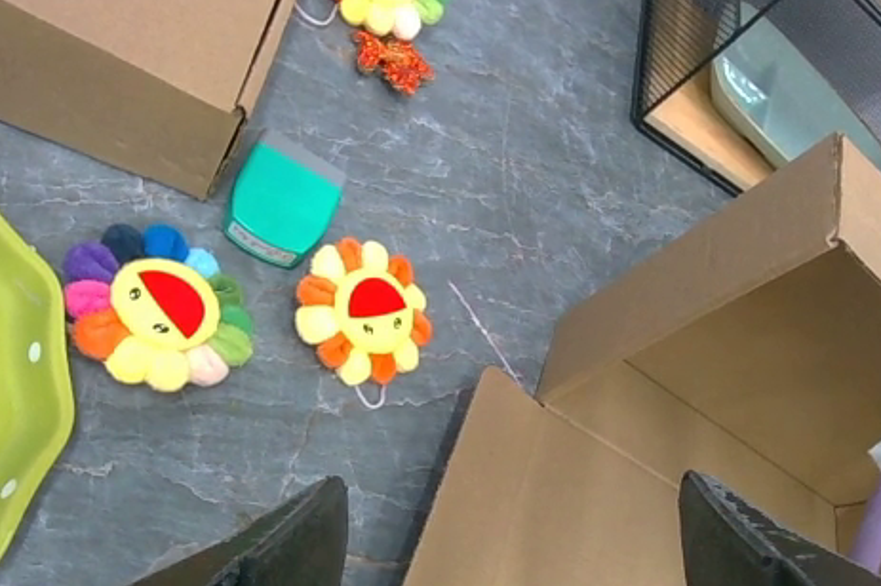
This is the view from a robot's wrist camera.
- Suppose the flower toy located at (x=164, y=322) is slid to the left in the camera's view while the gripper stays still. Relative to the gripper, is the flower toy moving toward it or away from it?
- Away from it
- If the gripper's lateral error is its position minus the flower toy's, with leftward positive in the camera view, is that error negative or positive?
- Negative
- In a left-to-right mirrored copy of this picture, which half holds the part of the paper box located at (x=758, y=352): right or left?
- Left
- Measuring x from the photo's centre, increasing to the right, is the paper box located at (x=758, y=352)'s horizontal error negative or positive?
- Positive
